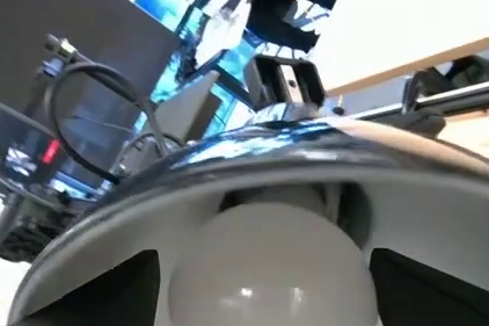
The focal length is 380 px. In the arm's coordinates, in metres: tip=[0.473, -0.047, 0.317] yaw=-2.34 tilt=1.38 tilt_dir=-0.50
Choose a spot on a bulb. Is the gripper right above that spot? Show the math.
Bulb: at (272, 302)
Spot straight below the gripper: right of the picture
Error right in the picture ≈ 0.011 m, ignoring height (the point only appears left of the landing spot because of the viewpoint)
Error up in the picture ≈ -0.023 m
Picture right, in the arm's axes = (cos(yaw), sin(yaw)) = (cos(-2.34), sin(-2.34)) = (-0.696, -0.718)
Picture up, in the arm's axes = (-sin(yaw), cos(yaw)) = (0.718, -0.696)
Move = error right × picture right + error up × picture up = 0.011 × (-0.696, -0.718) + (-0.023) × (0.718, -0.696) = (-0.024, 0.008) m
Goal = tip + move = (0.473, -0.047) + (-0.024, 0.008) = (0.449, -0.039) m
Length of the move = √((-0.024)² + 0.008²) = 0.025 m
Lined up (within 0.02 m)? 0.025 ≥ 0.02, so no
